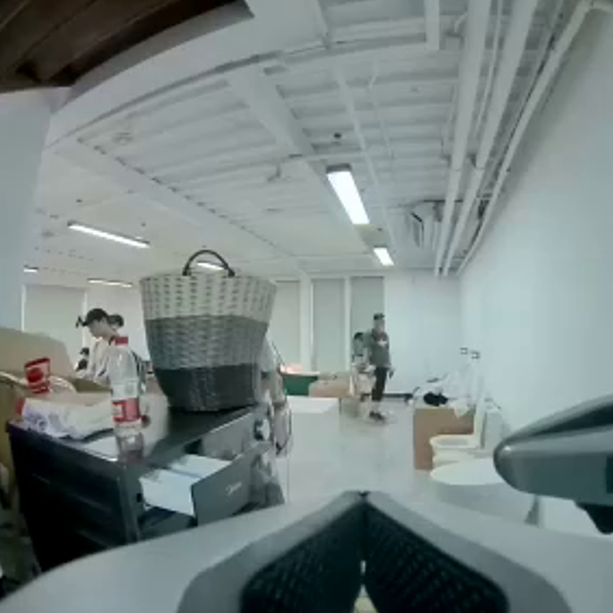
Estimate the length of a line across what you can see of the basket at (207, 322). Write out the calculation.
Actual span: about 36.6 cm
Edge pixels: (146, 331), (266, 331)
Span in pixels = 266 - 146 = 120 px
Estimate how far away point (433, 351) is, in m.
4.67
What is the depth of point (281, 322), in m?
4.77
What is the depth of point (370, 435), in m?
3.85
